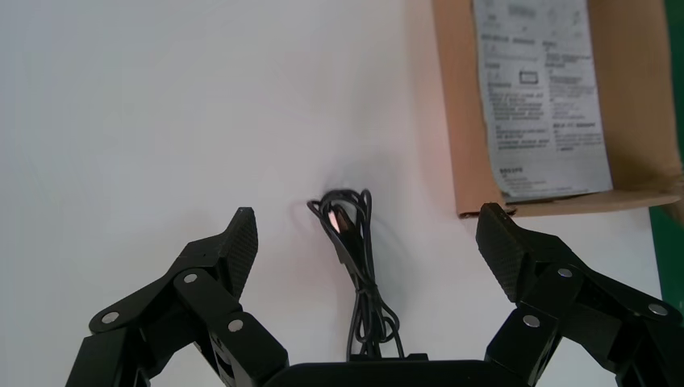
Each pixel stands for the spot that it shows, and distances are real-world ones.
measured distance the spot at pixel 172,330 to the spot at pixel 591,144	35.9 cm
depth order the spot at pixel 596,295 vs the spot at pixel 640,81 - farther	The spot at pixel 640,81
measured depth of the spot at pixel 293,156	22.2 cm
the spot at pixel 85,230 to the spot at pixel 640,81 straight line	42.0 cm
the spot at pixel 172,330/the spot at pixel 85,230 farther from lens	The spot at pixel 85,230
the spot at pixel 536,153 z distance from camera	29.3 cm
